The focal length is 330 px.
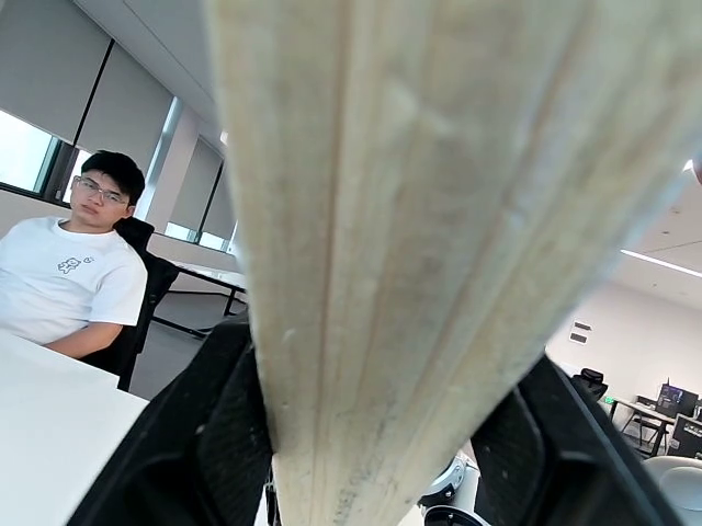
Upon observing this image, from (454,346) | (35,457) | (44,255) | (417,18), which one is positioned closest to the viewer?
(417,18)

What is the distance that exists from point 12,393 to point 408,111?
864 millimetres

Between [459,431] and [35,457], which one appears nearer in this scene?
[459,431]

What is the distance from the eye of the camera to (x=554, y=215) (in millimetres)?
44

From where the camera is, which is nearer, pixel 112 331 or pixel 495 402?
pixel 495 402

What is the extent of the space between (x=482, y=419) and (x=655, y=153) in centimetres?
5.1

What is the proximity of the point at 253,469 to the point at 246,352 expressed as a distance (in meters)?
0.024

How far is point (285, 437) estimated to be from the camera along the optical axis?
71mm

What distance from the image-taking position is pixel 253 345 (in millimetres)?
64

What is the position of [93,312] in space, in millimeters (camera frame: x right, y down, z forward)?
(-893, 93, 1105)

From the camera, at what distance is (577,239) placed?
0.046 meters

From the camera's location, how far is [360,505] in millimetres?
85

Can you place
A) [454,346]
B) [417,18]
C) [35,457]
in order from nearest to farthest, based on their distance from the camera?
[417,18] → [454,346] → [35,457]

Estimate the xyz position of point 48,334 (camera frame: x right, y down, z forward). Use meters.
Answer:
(-0.990, 0.158, 1.045)

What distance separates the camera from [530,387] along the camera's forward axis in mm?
60

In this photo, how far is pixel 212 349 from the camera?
0.064 m

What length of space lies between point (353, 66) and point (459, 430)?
2.55 inches

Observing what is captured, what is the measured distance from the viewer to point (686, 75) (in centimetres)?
3.6

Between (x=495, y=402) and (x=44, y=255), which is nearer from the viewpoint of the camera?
(x=495, y=402)

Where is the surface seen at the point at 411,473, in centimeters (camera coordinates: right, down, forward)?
(1.1, 4.3, 7.6)

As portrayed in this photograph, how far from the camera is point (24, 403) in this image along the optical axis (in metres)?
0.572

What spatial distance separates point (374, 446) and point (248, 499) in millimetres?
26

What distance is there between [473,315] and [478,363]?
0.44 inches
